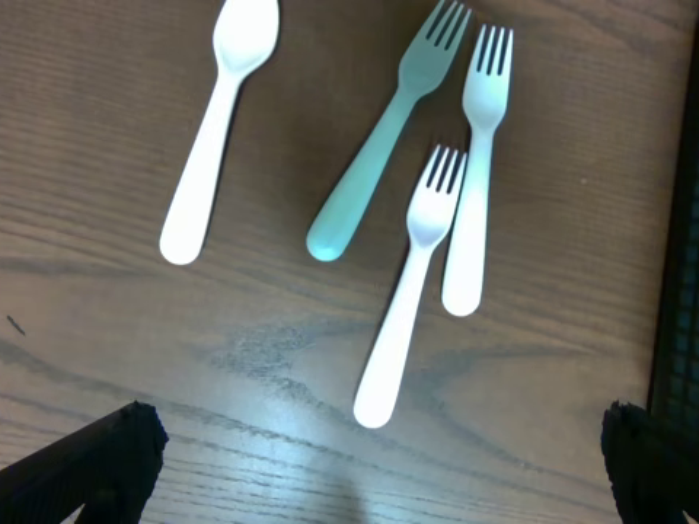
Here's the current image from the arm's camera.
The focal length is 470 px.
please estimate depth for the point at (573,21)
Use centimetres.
I'd say 26.9 centimetres.
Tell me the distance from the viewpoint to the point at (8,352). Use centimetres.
The point at (8,352) sits about 26.7 centimetres away.
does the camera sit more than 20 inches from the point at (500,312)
No
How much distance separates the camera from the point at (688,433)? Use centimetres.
That's 23.4 centimetres.
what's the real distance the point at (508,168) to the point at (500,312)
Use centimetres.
Somewhere around 8.4 centimetres.
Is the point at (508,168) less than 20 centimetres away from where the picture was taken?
No
